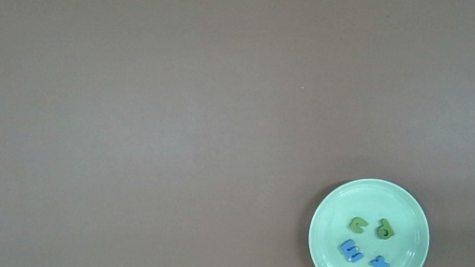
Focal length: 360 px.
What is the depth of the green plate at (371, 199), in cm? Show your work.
Physical size ~ 19.7 cm
Edges: (309, 237), (428, 237)
Apparent size = 428 - 309 = 119 px
Distance = focal length * physical size / apparent size = 360 * 19.7 / 119 = 59.6 cm
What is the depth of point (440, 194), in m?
0.622
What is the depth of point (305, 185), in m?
0.626
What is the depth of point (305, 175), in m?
0.625
